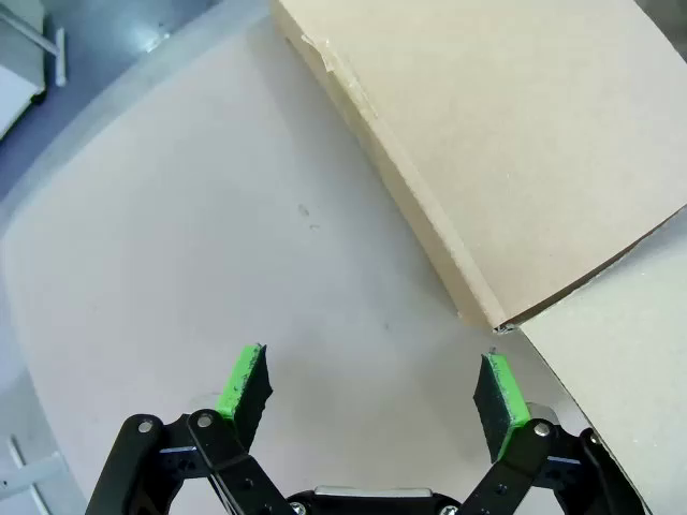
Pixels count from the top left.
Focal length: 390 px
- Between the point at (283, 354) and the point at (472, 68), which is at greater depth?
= point at (283, 354)
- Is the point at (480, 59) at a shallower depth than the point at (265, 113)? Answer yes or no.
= yes
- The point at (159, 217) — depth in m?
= 0.269
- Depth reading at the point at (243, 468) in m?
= 0.078
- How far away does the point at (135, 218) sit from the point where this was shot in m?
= 0.273
